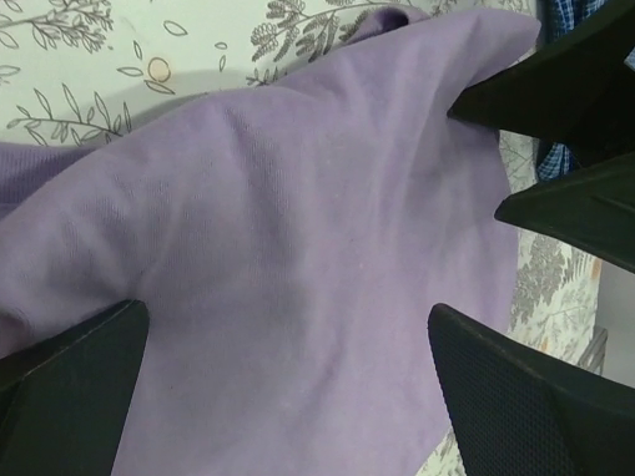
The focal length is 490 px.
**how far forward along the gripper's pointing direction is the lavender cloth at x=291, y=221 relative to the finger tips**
4.0 cm

